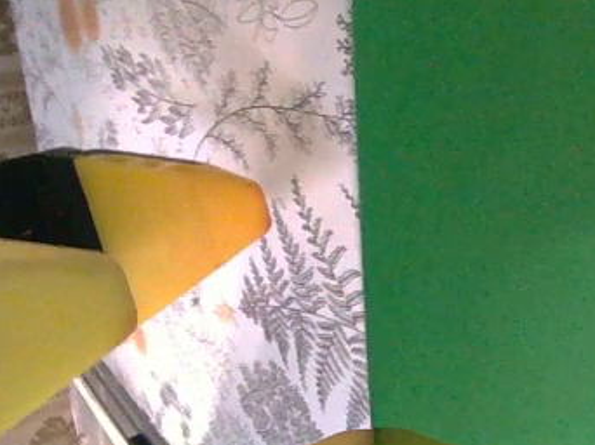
From where the picture was taken, pixel (x=61, y=91) is about 18.3 inches away.
From where the picture was taken, pixel (x=122, y=94) is about 14.4 inches away.
From where the picture was taken, pixel (x=223, y=303) is about 12.7 inches away.
From where the picture was taken, pixel (x=223, y=209) is about 8.1 inches away.
From where the picture was taken, pixel (x=33, y=404) is about 4.5 inches away.
From where the picture was taken, pixel (x=70, y=263) is about 4.7 inches away.
The direct distance between pixel (x=61, y=91) and pixel (x=101, y=179) works out to 11.0 inches.
The z-distance from the camera to pixel (x=101, y=179) is 8.4 inches.
